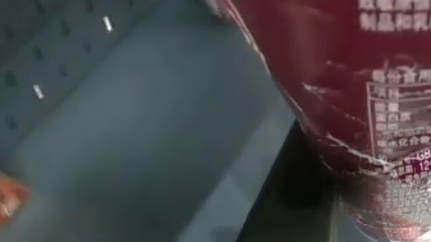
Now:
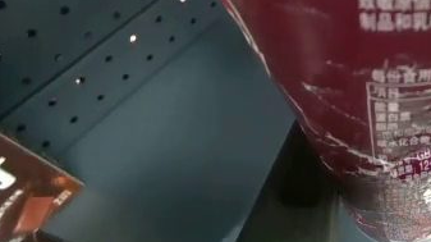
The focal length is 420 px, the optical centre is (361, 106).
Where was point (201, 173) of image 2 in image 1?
[156, 164]
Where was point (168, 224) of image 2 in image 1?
[126, 221]
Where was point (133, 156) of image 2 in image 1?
[83, 154]
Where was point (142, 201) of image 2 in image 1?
[97, 200]
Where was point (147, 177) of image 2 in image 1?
[100, 174]
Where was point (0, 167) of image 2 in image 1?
out of view
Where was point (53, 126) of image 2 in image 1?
out of view
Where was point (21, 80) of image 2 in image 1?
out of view
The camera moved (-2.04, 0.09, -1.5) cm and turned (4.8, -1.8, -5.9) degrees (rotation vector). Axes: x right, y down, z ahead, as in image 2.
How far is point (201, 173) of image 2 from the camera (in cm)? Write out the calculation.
In image 1: (156, 164)
Lens distortion: small
Corrected for the turn = (156, 164) rotated by (-4.8, 1.8, 5.9) degrees = (163, 178)
Disparity in x = 163 − 201 = -38 px
Pixels from centre = 163 − 361 = -198 px
Depth = (focal length × move right − pixels from centre × move ahead) / disparity = (420 × (-2.04) − (-198) × (-1.5)) / (-38) = (-856.8 − 297) / (-38) = -1153.8 / (-38) = 30.4 cm
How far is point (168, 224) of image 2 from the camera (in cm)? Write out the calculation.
In image 1: (126, 221)
Lens distortion: small
Corrected for the turn = (126, 221) rotated by (-4.8, 1.8, 5.9) degrees = (125, 233)
Disparity in x = 125 − 168 = -43 px
Pixels from centre = 125 − 361 = -236 px
Depth = (focal length × move right − pixels from centre × move ahead) / disparity = (420 × (-2.04) − (-236) × (-1.5)) / (-43) = (-856.8 − 354) / (-43) = -1210.8 / (-43) = 28.2 cm
